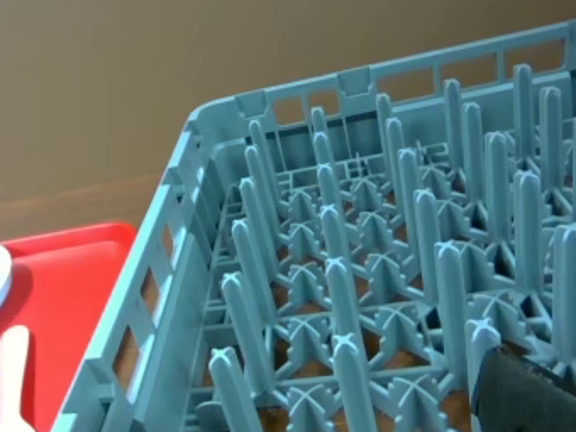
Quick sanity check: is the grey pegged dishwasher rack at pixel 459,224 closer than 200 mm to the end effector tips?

no

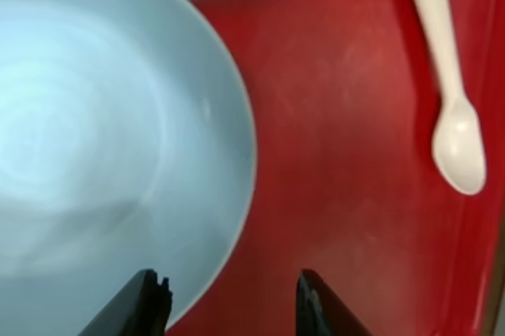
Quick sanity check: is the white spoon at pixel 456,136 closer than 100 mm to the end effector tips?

no

